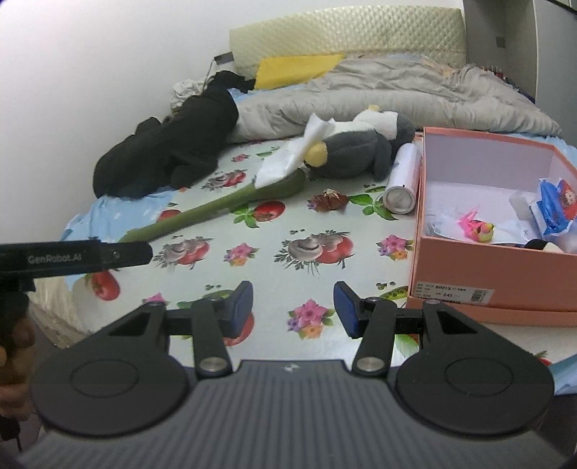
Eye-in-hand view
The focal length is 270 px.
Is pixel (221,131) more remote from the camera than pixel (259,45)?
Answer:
no
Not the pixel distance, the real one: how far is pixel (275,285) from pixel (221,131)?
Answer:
Close to 1.9 feet.
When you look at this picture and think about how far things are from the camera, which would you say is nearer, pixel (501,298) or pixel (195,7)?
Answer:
Closer: pixel (501,298)
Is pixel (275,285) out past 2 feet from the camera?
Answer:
no
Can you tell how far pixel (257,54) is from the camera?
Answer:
It's about 5.8 feet away.
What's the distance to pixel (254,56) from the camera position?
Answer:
Estimated at 5.8 feet.
